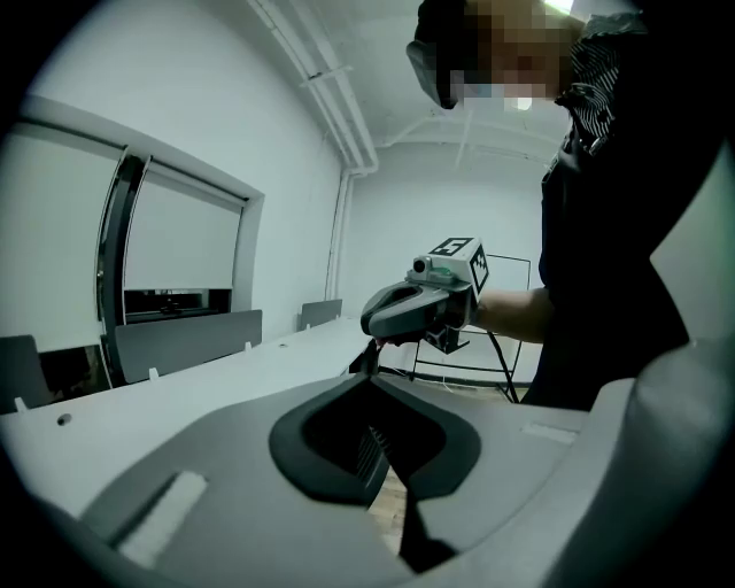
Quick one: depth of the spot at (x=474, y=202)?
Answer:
2.01m
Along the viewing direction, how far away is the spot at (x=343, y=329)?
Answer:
1.75m
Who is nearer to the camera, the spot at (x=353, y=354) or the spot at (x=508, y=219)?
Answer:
the spot at (x=353, y=354)
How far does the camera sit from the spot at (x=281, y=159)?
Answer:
1.09m
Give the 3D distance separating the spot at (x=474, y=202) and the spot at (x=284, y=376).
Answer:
2.79m
